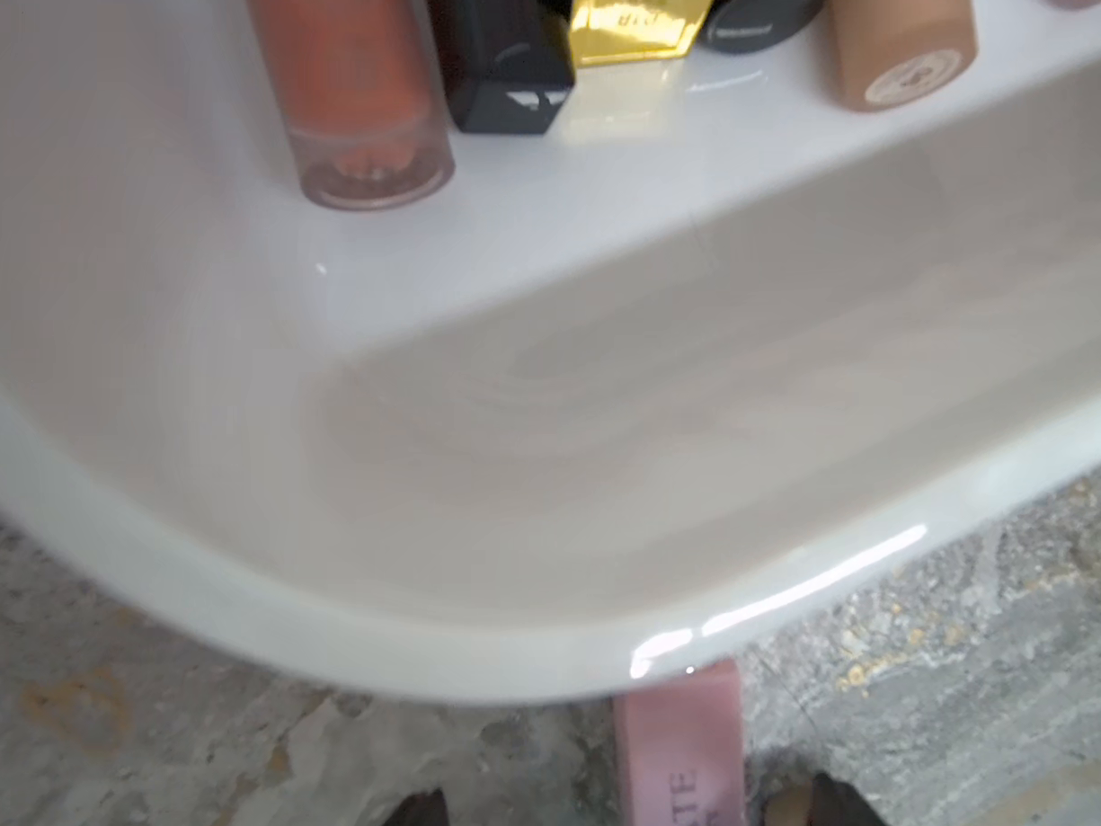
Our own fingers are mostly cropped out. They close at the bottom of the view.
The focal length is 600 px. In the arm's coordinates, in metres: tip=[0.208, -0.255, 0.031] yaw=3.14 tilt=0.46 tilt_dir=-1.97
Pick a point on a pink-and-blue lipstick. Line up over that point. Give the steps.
Pink-and-blue lipstick: pixel (680, 814)
Spot straight below the gripper: (627, 805)
Gap right in the image ~ 0.009 m
Gap up in the image ~ -0.002 m
Image right, in the arm's axes = (cos(yaw), sin(yaw)) = (cos(3.14), sin(3.14)) = (-1.000, 0.002)
Image up, in the arm's axes = (-sin(yaw), cos(yaw)) = (-0.002, -1.000)
Move = gap right * image right + gap up * image up = 0.009 * (-1.000, 0.002) + (-0.002) * (-0.002, -1.000) = (-0.009, 0.002) m
Target = tip + move = (0.208, -0.255) + (-0.009, 0.002) = (0.199, -0.253) m
Distance to move = sqrt((-0.009)**2 + 0.002**2) = 0.009 m
Lined up before the move (within 0.02 m)? 0.009 < 0.02, so yes
